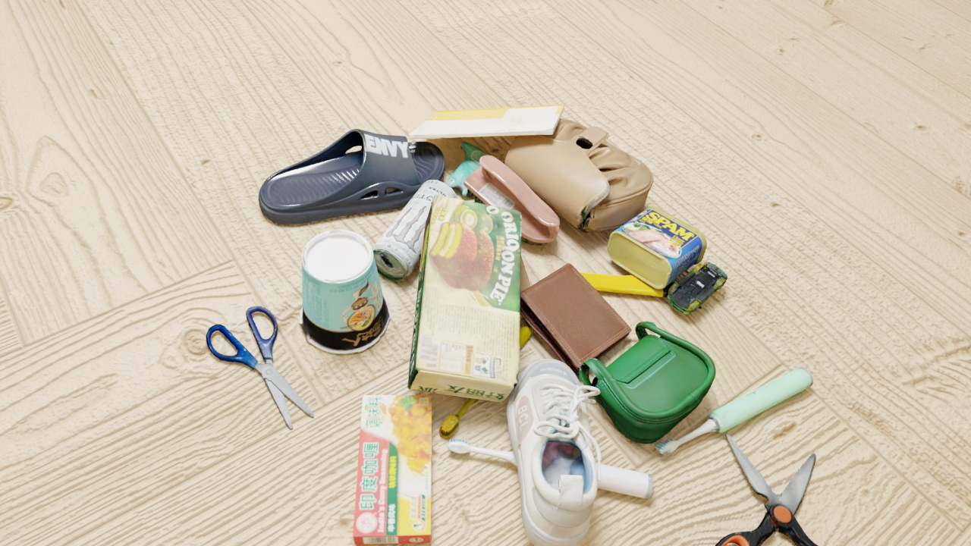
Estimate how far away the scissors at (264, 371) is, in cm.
79.7
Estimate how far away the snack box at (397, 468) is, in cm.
73.1
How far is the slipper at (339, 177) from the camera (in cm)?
95.9
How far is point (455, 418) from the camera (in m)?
0.806
